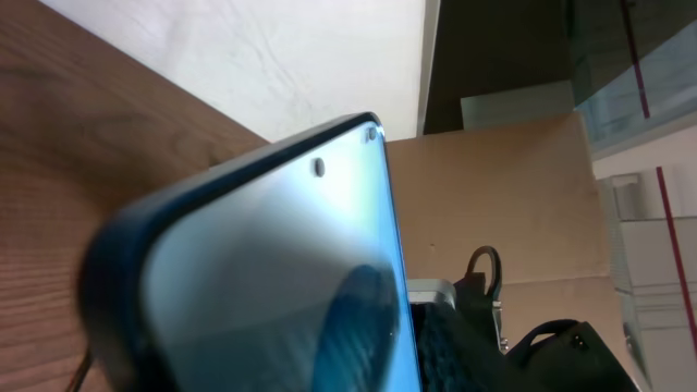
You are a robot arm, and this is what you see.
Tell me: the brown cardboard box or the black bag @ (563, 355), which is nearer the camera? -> the black bag
